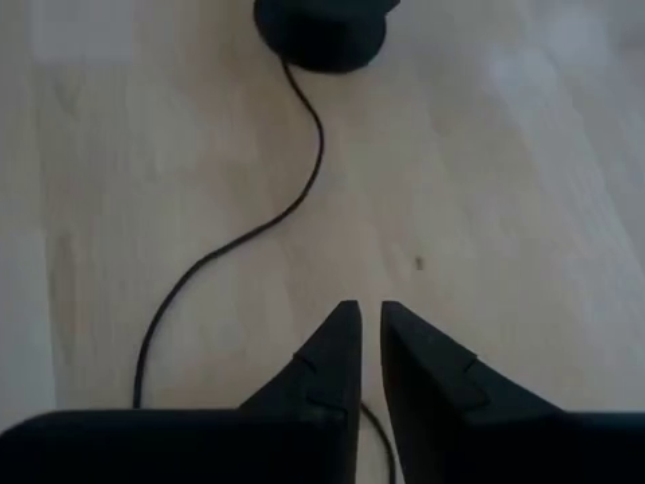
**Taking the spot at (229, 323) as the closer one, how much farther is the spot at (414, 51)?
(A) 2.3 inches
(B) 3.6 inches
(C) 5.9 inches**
(A) 2.3 inches

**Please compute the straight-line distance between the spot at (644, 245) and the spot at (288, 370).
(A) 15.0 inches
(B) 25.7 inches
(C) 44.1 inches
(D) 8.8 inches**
(D) 8.8 inches

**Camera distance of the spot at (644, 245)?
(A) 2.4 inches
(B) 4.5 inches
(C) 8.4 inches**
(C) 8.4 inches

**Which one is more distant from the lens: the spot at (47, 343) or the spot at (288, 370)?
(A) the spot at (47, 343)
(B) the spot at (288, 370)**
(A) the spot at (47, 343)

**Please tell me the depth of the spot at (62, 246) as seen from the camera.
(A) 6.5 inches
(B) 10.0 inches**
(A) 6.5 inches

